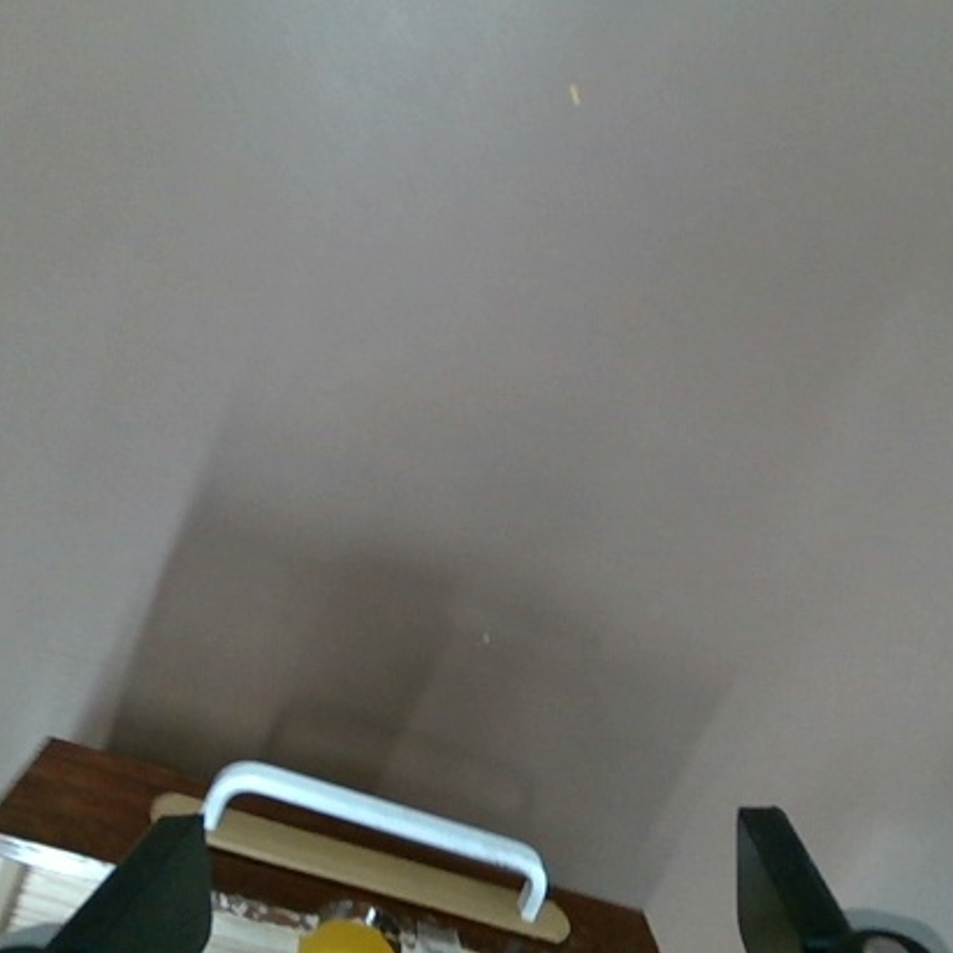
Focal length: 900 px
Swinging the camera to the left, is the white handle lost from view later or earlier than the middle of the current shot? later
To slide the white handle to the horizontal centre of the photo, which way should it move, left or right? right
